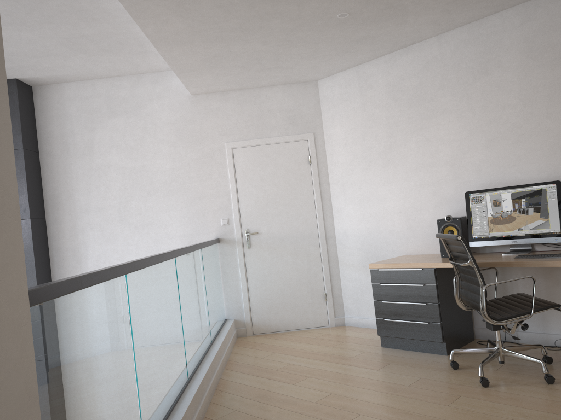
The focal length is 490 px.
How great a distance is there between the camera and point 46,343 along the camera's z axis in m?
1.51

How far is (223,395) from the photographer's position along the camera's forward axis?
3.53 metres

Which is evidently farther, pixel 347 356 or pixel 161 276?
pixel 347 356

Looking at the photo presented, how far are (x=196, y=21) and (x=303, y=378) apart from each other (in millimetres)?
2755

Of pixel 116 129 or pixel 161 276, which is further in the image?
pixel 116 129

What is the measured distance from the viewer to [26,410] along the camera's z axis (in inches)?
47.4

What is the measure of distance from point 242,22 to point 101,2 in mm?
1087

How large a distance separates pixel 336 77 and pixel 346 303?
2425 millimetres

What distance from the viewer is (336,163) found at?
523 centimetres

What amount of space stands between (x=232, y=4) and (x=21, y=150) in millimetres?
3057

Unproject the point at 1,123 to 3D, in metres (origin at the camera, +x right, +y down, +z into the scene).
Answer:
(-0.71, -0.22, 1.23)

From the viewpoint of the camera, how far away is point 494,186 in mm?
4054

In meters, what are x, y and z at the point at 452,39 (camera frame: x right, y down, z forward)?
(1.49, -1.49, 4.23)

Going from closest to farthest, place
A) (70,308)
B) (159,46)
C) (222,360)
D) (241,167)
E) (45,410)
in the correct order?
(45,410)
(70,308)
(159,46)
(222,360)
(241,167)

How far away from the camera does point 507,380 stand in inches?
126

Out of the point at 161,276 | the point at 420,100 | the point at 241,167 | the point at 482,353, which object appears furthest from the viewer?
the point at 241,167

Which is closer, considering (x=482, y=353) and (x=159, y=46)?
(x=482, y=353)

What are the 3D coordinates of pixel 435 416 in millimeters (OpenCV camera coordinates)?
(885, 1186, 2779)

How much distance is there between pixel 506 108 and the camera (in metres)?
3.94

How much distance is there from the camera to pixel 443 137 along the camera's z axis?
14.3ft

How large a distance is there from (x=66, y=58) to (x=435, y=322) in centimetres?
413

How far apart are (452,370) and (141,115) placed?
401 cm

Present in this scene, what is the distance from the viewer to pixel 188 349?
3.38 m
